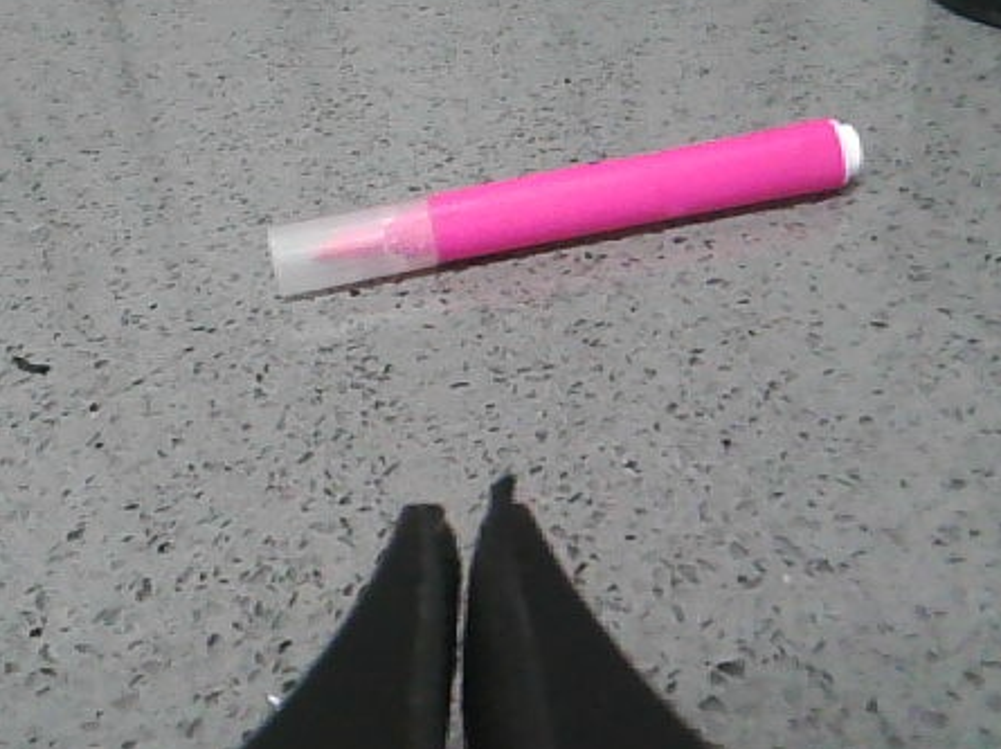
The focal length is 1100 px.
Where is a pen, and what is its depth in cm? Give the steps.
Position in the image: (567, 203)
Endpoints: (271, 264), (862, 148)
Apparent span = sqrt((862 - 271)^2 + (264 - 148)^2) = 602 px
Physical span ≈ 13.0 cm
Distance = focal length * physical span / apparent span = 1100 * 13.0 / 602 = 23.8 cm
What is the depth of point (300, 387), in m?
0.209
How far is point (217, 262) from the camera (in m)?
0.250
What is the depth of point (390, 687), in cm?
7.5
